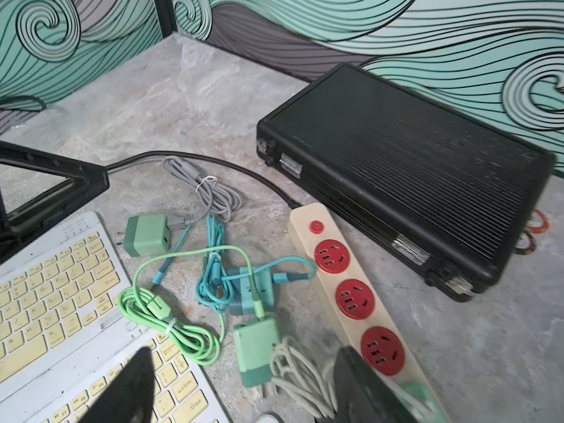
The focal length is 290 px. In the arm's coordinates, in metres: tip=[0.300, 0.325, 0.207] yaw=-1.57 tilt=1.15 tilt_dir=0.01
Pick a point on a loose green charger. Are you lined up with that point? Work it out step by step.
Loose green charger: at (256, 354)
Spot straight below the gripper: (247, 421)
Gap right in the image: about 0.008 m
Gap up in the image: about 0.042 m
Image right, in the arm's axes = (cos(yaw), sin(yaw)) = (cos(-1.57), sin(-1.57)) = (0.001, -1.000)
Image up, in the arm's axes = (-sin(yaw), cos(yaw)) = (1.000, 0.001)
Move = gap right * image right + gap up * image up = 0.008 * (0.001, -1.000) + 0.042 * (1.000, 0.001) = (0.042, -0.008) m
Goal = tip + move = (0.300, 0.325) + (0.042, -0.008) = (0.342, 0.317) m
Distance to move = sqrt(0.042^2 + (-0.008)^2) = 0.043 m
Lined up (within 0.02 m)? 0.043 >= 0.02, so no
